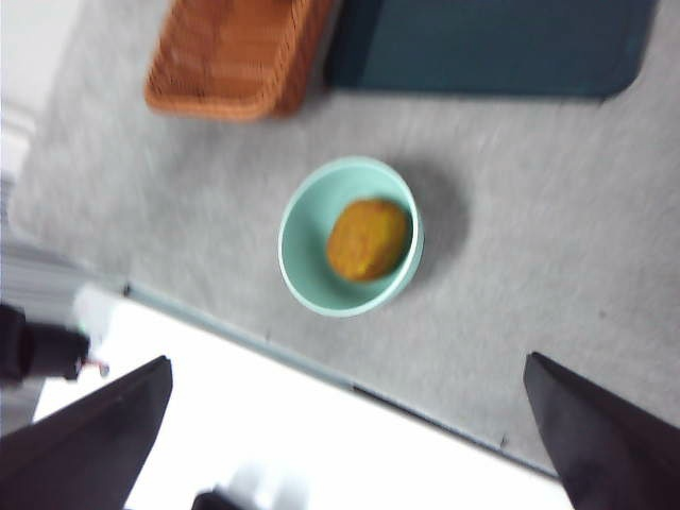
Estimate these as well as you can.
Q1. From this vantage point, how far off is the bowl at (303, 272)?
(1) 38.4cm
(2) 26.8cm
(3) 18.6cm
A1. 1

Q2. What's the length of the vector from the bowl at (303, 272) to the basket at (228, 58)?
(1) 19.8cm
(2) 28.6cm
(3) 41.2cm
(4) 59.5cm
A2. 2

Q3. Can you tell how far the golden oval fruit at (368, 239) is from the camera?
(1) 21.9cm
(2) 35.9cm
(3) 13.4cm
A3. 2

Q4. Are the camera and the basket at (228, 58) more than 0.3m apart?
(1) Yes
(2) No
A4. 1

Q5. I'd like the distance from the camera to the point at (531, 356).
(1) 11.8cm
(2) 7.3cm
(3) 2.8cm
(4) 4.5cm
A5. 1

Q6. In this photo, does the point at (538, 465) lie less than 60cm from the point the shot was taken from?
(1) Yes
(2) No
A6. 1

